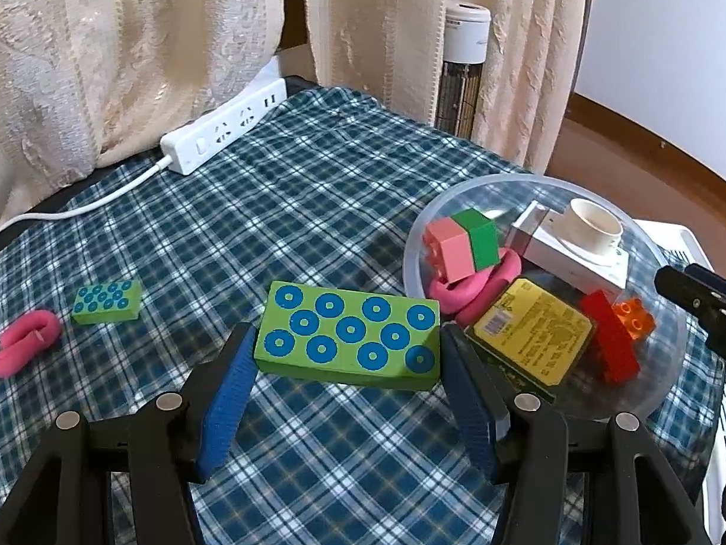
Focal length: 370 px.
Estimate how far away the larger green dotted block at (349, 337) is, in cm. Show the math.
Physical size: about 3.1 cm
Opposite edges: (344, 383), (356, 291)
Apparent size = sqrt((356 - 344)^2 + (383 - 291)^2) = 93 px
Depth = focal length * physical size / apparent size = 370 * 3.1 / 93 = 12.3 cm
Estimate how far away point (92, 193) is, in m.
0.356
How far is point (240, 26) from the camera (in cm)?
31.3
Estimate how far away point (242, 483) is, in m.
0.161
